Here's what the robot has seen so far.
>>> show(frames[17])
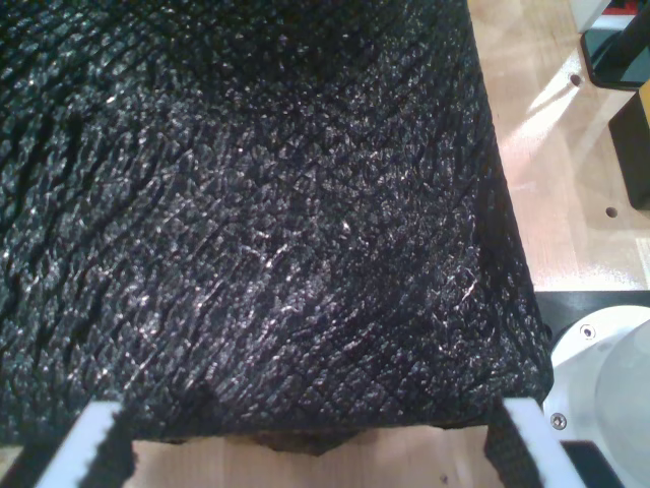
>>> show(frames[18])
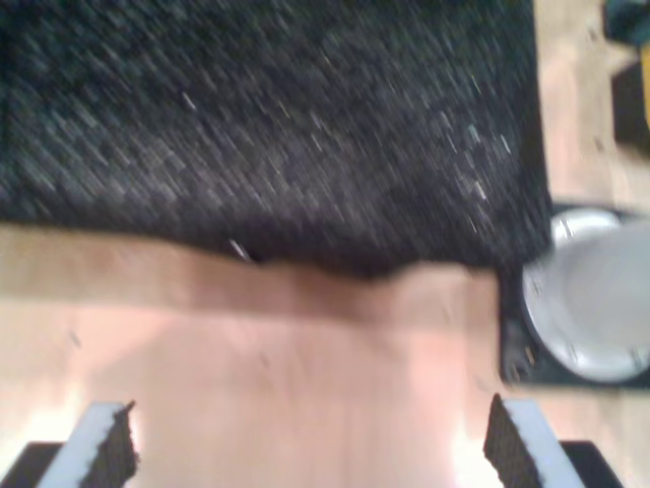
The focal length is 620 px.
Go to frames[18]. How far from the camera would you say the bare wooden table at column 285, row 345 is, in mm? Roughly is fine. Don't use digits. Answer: Four hundred millimetres.
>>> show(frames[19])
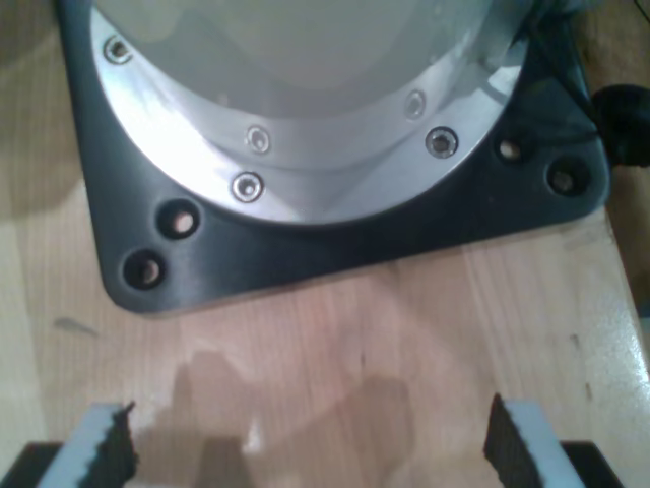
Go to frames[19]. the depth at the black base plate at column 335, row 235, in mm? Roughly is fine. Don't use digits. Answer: One hundred seventy-seven millimetres.
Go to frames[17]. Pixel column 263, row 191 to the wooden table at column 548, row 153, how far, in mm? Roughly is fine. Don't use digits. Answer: Two hundred twenty-four millimetres.
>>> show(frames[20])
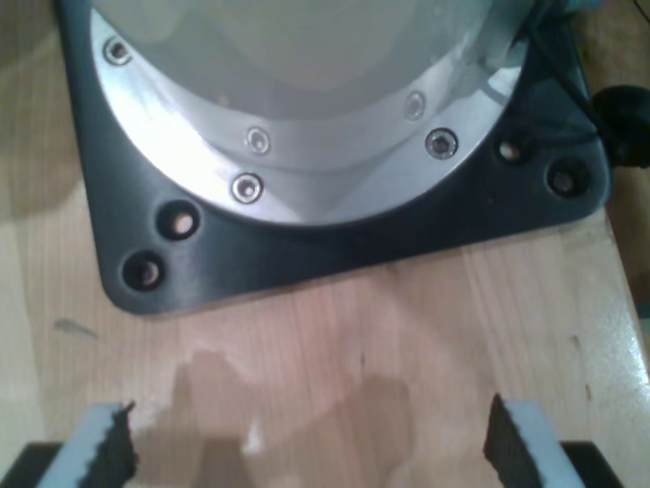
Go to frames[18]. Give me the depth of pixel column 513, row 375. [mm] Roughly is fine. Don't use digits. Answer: Four hundred thirty-five millimetres.
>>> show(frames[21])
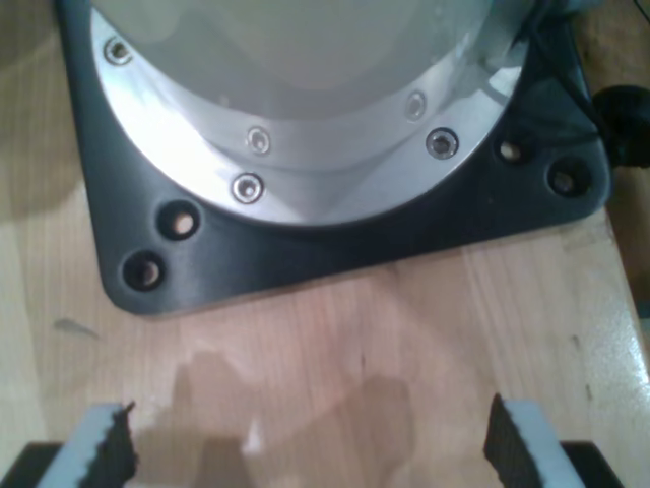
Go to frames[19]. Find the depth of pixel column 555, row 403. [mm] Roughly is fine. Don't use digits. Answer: One hundred seventy-three millimetres.
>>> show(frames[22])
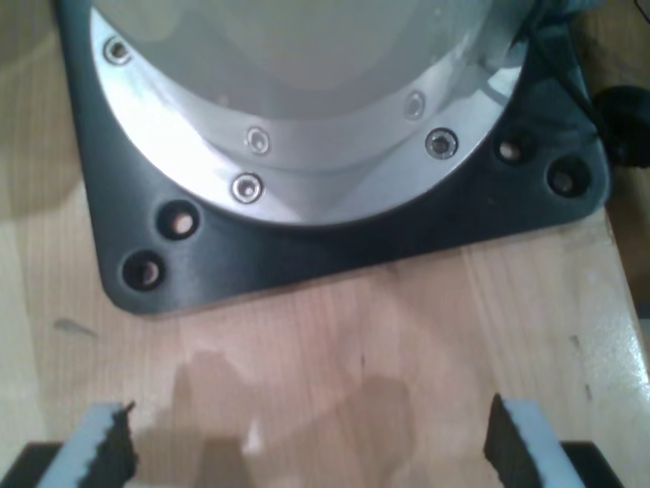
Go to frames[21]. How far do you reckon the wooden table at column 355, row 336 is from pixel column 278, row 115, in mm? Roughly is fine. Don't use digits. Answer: Seventy-two millimetres.
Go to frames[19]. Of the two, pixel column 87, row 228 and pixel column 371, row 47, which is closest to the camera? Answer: Pixel column 371, row 47.
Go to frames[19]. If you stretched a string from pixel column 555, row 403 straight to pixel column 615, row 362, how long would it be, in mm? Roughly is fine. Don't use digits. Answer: Twenty-one millimetres.
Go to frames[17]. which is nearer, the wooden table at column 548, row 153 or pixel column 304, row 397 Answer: Pixel column 304, row 397.
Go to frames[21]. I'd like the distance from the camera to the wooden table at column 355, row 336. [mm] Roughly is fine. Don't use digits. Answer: One hundred seventy-seven millimetres.
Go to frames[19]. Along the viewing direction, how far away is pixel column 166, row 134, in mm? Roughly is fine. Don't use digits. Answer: One hundred seventy millimetres.
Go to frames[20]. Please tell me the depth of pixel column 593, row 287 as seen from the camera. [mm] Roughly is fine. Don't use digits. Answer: One hundred seventy-seven millimetres.
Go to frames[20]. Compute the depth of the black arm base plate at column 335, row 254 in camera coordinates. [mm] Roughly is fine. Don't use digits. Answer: One hundred seventy-six millimetres.
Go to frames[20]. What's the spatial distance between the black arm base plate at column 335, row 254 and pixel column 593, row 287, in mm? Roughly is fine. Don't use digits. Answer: Seventy-four millimetres.
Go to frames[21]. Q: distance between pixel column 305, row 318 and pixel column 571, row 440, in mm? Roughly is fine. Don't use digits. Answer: Eighty-one millimetres.
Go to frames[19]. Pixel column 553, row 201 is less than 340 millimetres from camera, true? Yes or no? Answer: Yes.
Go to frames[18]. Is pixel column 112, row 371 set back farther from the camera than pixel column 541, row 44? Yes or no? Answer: No.
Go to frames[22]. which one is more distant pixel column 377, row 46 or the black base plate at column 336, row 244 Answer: The black base plate at column 336, row 244.
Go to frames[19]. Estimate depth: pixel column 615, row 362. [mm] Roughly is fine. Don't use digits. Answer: One hundred seventy-four millimetres.
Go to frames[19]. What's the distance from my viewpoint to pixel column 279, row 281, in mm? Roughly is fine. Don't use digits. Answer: One hundred seventy-six millimetres.
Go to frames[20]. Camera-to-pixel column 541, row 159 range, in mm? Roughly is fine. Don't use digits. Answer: One hundred seventy-eight millimetres.
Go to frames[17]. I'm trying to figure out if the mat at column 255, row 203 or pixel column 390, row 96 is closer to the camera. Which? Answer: The mat at column 255, row 203.
